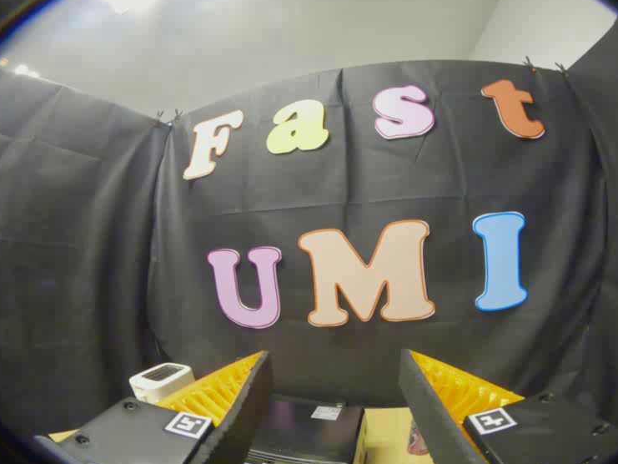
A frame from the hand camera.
Determine whether the dark toaster oven @ <310, 444> is positioned farther from the camera than the point at <331, 417>. No
i need the depth for the point at <137, 282>
Report lengths in centimeters. Digits only. 92.8
The point at <537, 235> — depth? Report lengths in centimeters. Digits only. 55.2
Please determine how far apart the dark toaster oven @ <310, 444> and the point at <184, 293> are. Report lengths in centimeters. Digits only. 78.3
The point at <539, 89> is how far from the point at <319, 386>? Report lengths in centimeters. Digits only. 139.8
So how far away from us is the point at <184, 293> in this picture? Report lengths in centimeters. Digits only. 93.8
